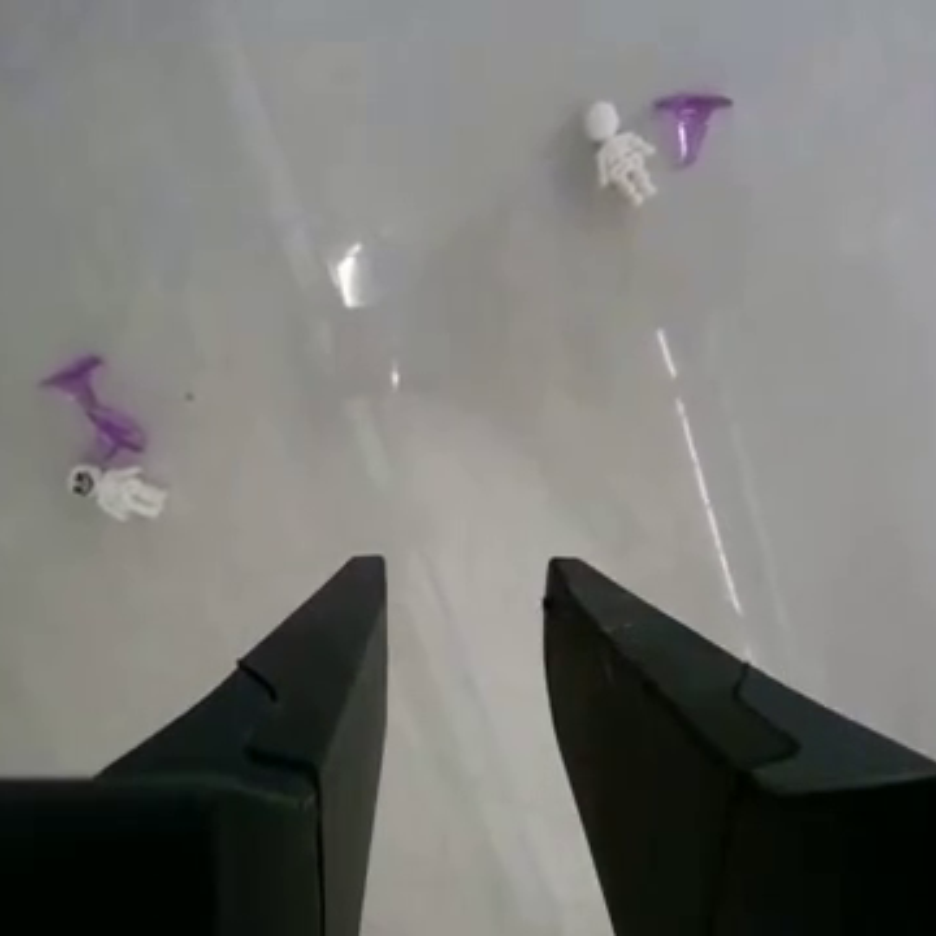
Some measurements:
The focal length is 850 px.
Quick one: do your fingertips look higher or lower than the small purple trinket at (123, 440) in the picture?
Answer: lower
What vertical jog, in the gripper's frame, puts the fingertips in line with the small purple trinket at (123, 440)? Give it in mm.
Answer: 46 millimetres down
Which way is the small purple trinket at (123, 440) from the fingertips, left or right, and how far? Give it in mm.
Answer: 115 millimetres to the left
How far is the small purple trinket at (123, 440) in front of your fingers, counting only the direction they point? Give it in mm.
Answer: about 197 millimetres
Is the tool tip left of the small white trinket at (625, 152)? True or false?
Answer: true
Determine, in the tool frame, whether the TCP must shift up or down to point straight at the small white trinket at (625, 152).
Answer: up
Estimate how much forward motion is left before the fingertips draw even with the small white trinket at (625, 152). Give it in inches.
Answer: about 7.7 inches
